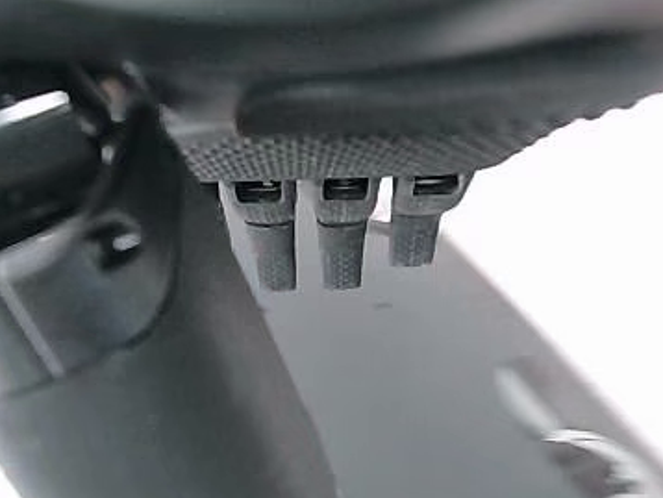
Question: depth check: the spot at pixel (x=100, y=60) vs the spot at pixel (x=458, y=474), which is farther
[A] the spot at pixel (x=100, y=60)
[B] the spot at pixel (x=458, y=474)
Answer: B

Question: In this photo, does the spot at pixel (x=552, y=298) lie less than 1 m from the point the shot was taken from?
[A] Yes
[B] No
Answer: A

Question: Tell me if the spot at pixel (x=469, y=343) is beyond 0.9 m from the camera.
[A] No
[B] Yes
Answer: A

